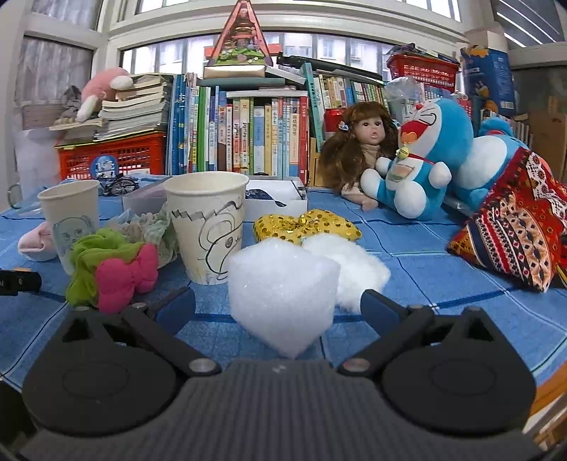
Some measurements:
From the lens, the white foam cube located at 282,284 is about 128 millimetres away.
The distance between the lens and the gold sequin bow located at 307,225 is 277 millimetres.
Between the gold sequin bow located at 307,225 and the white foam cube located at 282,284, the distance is 154 millimetres.
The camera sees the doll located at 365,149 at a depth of 526 millimetres.
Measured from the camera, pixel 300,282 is 129 millimetres away.
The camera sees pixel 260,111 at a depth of 622 millimetres.
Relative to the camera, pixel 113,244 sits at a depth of 187 millimetres.
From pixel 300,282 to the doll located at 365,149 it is 473 millimetres.
